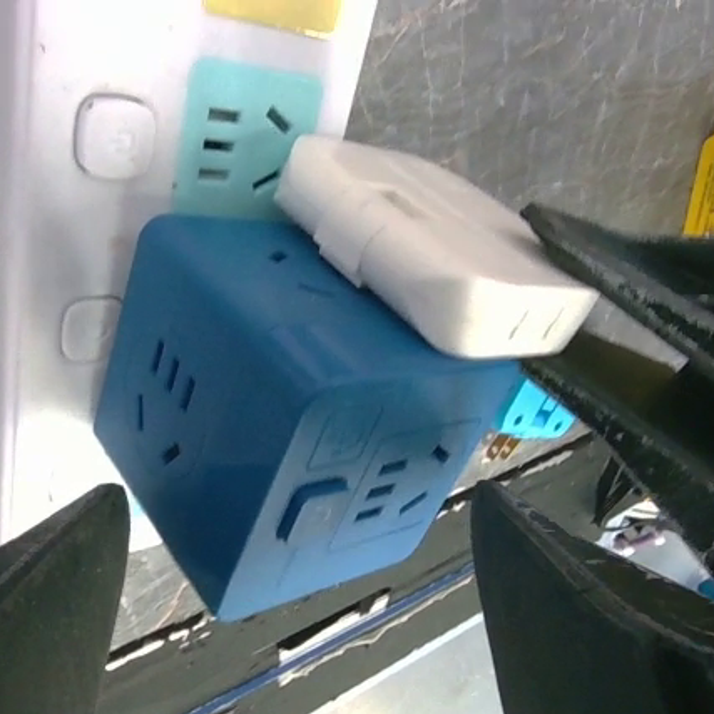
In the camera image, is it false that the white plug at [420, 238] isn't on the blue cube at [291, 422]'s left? No.
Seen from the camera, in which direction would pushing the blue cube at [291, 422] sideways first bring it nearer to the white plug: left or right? Right.
